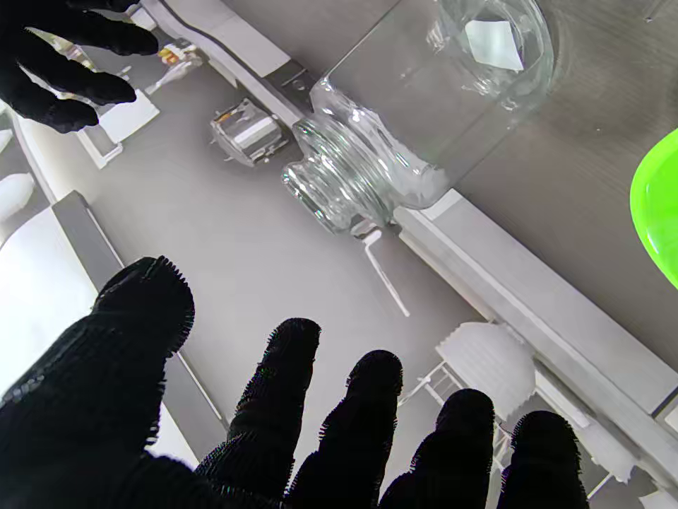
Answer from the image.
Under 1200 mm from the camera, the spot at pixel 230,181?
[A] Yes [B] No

[A]

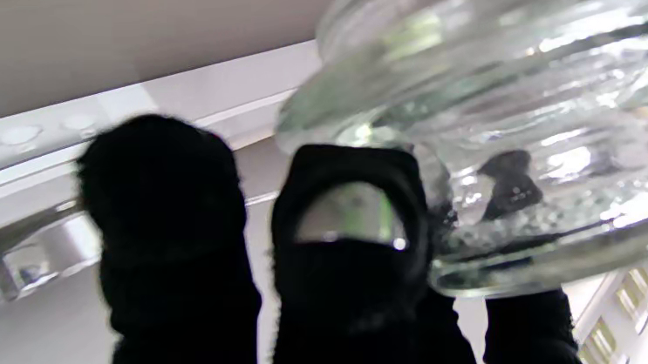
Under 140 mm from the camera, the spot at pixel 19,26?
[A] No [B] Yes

[A]

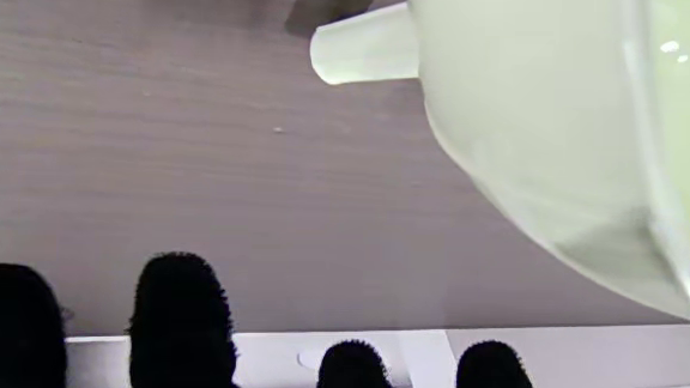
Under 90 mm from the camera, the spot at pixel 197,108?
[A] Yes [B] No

[B]

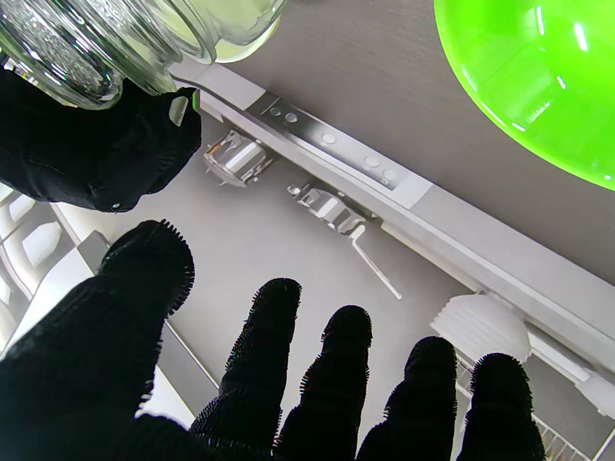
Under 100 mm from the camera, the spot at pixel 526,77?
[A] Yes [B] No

[B]

